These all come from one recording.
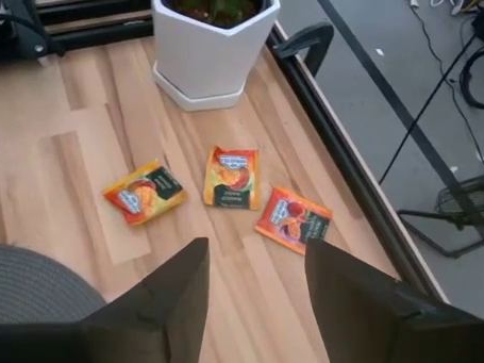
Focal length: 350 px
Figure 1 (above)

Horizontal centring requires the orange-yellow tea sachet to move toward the right.
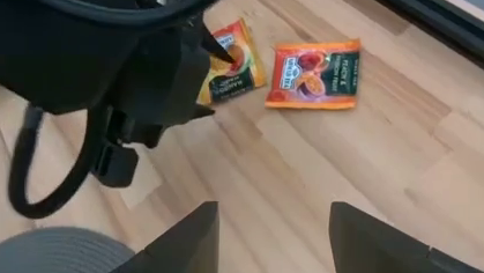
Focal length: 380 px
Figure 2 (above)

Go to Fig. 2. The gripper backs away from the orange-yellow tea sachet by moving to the left.
